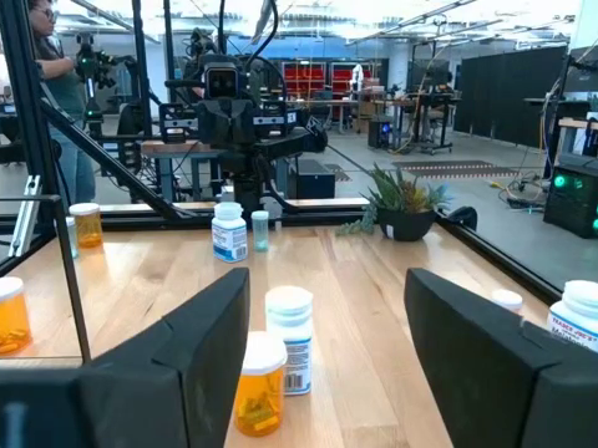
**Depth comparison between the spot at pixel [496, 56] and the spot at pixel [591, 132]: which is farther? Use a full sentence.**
Of the spot at pixel [496, 56] and the spot at pixel [591, 132], the more distant from the viewpoint is the spot at pixel [496, 56].

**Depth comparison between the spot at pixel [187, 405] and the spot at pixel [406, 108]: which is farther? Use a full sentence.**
Of the spot at pixel [187, 405] and the spot at pixel [406, 108], the more distant from the viewpoint is the spot at pixel [406, 108].

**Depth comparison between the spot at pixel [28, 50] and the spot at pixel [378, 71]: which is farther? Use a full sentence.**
Of the spot at pixel [28, 50] and the spot at pixel [378, 71], the more distant from the viewpoint is the spot at pixel [378, 71].

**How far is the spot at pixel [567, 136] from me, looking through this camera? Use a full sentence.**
The spot at pixel [567, 136] has a depth from the camera of 410 centimetres.

